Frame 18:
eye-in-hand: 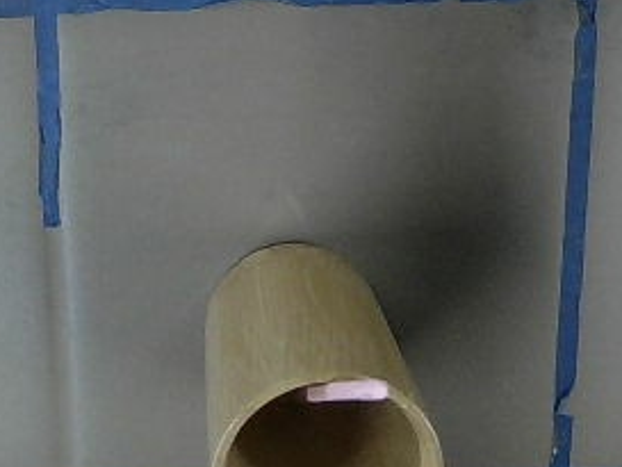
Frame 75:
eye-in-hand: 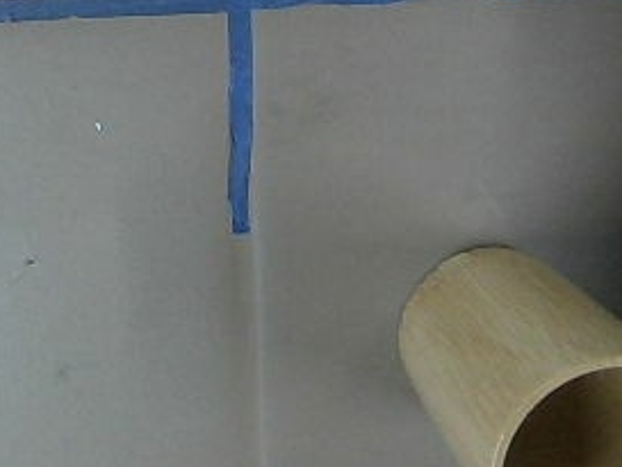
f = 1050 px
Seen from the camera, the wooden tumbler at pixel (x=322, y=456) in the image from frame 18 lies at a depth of 456 mm.
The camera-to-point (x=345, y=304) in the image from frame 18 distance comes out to 433 mm.
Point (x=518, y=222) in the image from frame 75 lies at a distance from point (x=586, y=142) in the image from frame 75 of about 45 mm.
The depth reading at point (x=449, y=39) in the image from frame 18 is 463 mm.
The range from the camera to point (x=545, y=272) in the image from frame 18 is 503 mm.
